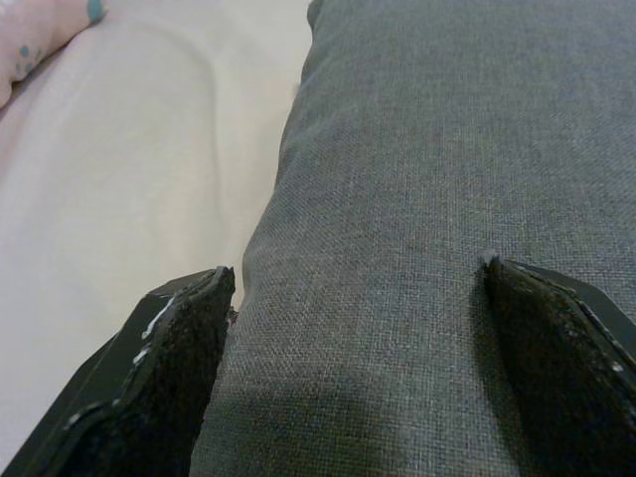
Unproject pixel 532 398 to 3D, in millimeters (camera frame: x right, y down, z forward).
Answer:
(42, 32, 81)

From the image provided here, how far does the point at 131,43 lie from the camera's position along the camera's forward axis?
489 mm

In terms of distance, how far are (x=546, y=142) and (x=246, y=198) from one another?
0.671ft

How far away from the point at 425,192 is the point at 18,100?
1.477 feet

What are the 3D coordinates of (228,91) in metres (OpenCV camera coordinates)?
(-0.090, -0.141, 0.394)

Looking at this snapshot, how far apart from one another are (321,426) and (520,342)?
46 mm

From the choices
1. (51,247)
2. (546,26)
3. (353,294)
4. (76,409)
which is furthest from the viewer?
(51,247)

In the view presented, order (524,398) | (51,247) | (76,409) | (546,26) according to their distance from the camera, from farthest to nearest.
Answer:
(51,247) → (546,26) → (524,398) → (76,409)

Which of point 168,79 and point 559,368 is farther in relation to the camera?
point 168,79

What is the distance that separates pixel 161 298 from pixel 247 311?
3.9cm

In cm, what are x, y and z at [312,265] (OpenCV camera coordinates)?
(-0.2, 0.8, 11.7)

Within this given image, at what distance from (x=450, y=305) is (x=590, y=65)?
11.2 cm

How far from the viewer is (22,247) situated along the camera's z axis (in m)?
0.268

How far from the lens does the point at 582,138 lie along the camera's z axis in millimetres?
125

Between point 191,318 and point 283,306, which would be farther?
point 283,306

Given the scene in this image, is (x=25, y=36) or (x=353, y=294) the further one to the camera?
(x=25, y=36)

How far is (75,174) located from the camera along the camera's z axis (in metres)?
0.319

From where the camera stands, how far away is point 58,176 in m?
0.318

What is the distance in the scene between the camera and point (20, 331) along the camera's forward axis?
8.90 inches

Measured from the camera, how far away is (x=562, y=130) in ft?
0.418

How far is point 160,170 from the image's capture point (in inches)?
12.47

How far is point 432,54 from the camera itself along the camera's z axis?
166 millimetres

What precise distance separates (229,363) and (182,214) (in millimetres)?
201
